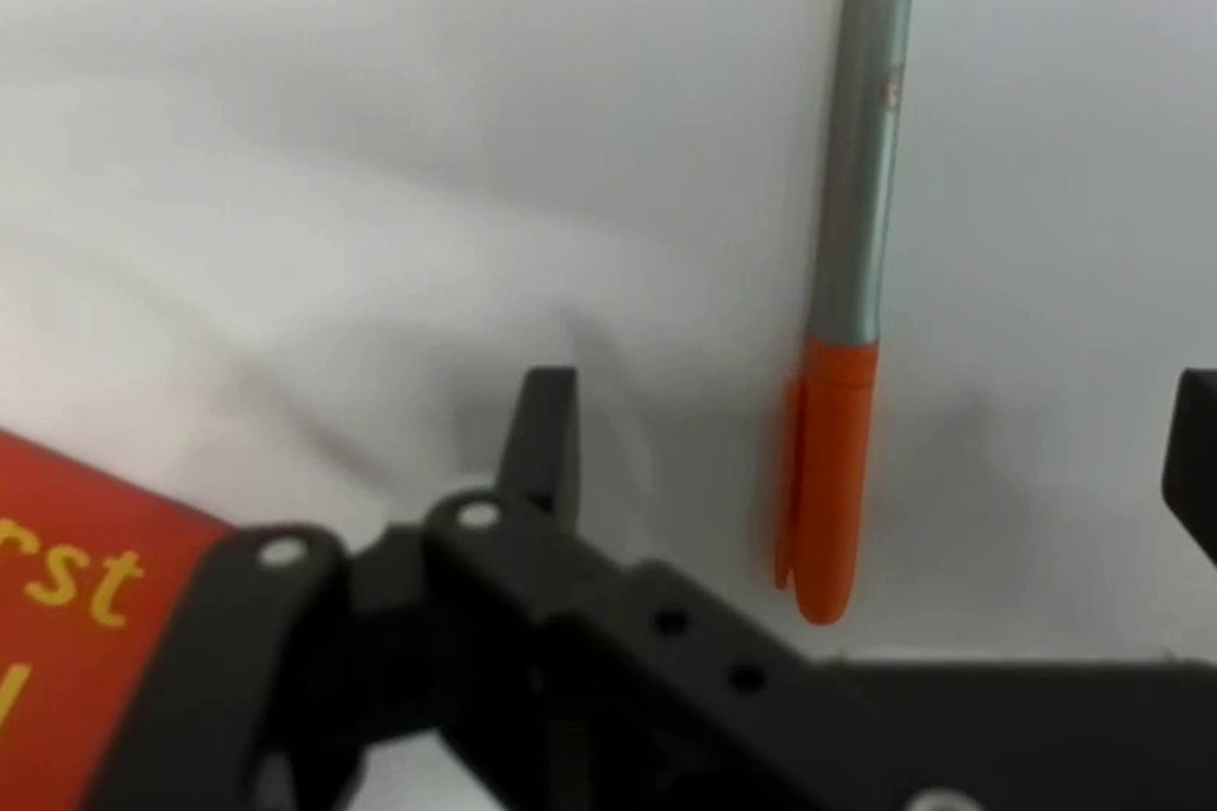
The true width of the orange cap seen at (831, 392) is 0.016 m.
The camera is separated from the orange cap seen at (831, 392) by 0.204 m.
